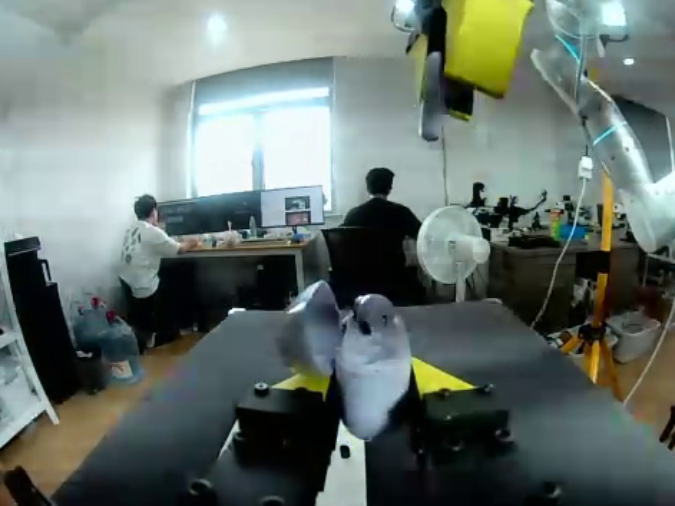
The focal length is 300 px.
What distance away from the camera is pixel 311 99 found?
2726 millimetres

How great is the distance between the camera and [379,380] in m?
0.09

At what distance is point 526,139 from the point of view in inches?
94.93

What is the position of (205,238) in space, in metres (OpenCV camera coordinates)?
(-1.125, -0.116, 2.396)

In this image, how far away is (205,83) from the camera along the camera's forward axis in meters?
2.77

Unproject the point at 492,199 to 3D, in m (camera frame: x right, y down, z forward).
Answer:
(1.466, -0.508, 2.578)

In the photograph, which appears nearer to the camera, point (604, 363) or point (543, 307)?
point (604, 363)

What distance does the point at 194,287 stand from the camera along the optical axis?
2661 mm

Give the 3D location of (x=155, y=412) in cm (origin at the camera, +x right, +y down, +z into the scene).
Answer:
(-26.6, 22.4, 32.9)

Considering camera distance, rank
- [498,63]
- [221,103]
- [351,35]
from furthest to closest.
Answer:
[221,103], [351,35], [498,63]

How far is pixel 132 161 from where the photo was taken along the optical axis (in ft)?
7.64

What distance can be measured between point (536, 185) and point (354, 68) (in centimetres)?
215.4

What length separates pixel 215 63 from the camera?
2.44m

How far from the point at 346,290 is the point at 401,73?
2.15m

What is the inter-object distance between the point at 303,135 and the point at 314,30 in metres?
1.05

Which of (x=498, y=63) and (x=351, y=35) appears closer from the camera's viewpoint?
(x=498, y=63)

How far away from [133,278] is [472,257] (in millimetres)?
2265

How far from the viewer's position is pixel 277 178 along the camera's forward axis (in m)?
2.90

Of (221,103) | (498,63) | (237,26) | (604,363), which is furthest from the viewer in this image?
(221,103)

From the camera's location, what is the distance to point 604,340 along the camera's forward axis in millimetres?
726

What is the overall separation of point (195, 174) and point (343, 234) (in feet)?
6.93

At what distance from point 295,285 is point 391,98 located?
1936mm

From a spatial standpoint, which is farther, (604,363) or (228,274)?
(228,274)
